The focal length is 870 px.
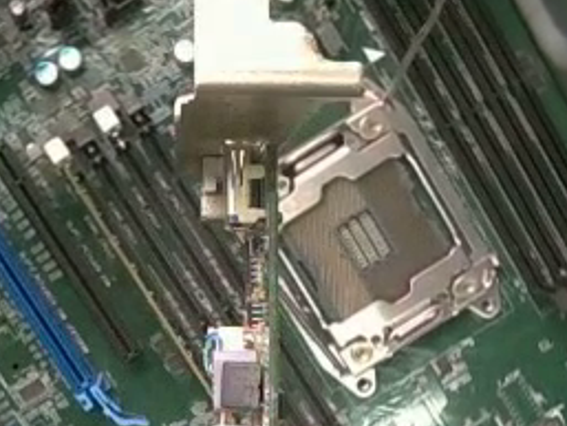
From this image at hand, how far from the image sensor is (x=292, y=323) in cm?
32.7

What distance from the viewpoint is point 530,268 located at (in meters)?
0.339

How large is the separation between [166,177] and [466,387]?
0.140m

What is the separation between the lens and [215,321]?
321 millimetres

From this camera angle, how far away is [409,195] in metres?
0.333

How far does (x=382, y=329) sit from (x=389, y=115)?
79mm

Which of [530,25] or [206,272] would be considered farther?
[530,25]

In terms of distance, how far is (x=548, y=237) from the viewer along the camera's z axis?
0.339 meters

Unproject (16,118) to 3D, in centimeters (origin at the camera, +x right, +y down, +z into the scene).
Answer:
(-9.7, -3.4, 31.2)

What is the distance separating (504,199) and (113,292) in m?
0.149

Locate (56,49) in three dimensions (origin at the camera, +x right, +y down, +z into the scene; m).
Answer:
(-0.081, -0.058, 0.312)

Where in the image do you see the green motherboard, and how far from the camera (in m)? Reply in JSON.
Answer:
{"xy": [137, 230], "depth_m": 0.315}

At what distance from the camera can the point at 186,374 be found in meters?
0.321

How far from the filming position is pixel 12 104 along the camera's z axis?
31.2cm

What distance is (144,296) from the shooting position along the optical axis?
1.042ft

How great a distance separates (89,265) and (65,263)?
12 mm

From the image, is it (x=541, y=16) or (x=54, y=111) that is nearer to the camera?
(x=54, y=111)
